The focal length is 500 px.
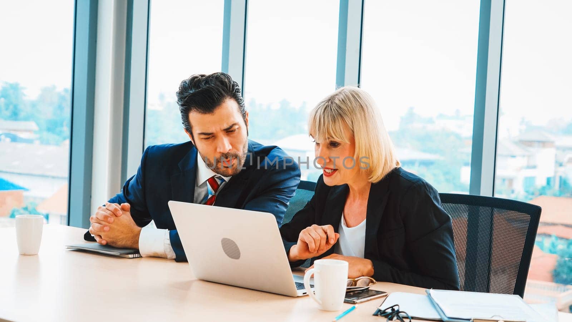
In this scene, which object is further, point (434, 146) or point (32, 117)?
point (32, 117)

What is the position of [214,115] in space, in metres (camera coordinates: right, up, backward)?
(-0.27, 0.17, -1.91)

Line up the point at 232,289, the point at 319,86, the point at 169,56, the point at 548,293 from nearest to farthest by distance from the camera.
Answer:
the point at 232,289, the point at 548,293, the point at 319,86, the point at 169,56

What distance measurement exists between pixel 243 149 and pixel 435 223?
0.79 metres

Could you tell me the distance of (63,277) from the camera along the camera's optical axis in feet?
4.40

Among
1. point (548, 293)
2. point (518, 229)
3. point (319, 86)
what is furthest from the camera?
point (319, 86)

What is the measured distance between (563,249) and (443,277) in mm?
1121

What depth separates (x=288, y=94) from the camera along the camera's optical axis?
300 cm

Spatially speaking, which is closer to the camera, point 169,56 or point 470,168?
point 470,168

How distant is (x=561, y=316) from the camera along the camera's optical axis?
3.72 ft

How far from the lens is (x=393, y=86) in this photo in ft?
8.69

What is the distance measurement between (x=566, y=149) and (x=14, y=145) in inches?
122

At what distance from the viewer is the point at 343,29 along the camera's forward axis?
274 centimetres

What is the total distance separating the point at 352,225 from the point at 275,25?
166cm

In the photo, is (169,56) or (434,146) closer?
(434,146)

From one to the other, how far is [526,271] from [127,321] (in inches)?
46.2

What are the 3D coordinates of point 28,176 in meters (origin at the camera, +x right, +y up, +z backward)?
(-1.66, -0.10, -3.23)

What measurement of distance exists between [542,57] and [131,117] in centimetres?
244

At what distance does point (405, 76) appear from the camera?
2621 mm

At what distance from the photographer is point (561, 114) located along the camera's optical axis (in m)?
2.26

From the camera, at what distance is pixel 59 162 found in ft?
11.0

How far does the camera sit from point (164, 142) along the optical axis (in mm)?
3436

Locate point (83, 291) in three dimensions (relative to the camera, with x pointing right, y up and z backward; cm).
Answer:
(-49, -32, -122)
